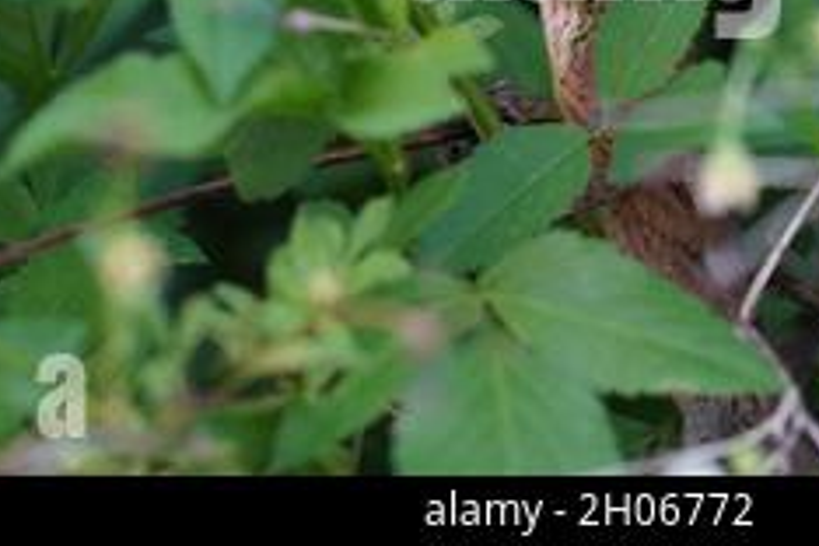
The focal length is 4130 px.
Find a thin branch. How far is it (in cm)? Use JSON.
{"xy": [796, 225], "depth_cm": 68.8}
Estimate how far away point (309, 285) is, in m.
0.636
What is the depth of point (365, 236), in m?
0.646
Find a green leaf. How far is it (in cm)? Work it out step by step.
Location: (617, 320)
Opposite edges: (488, 271), (775, 386)
Apparent size = √((775 - 488)² + (386 - 271)²) = 309 px
True size ≈ 4.9 cm
Distance = focal length · true size / apparent size = 4130 · 4.9 / 309 = 65.5 cm
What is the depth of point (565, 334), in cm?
64.8
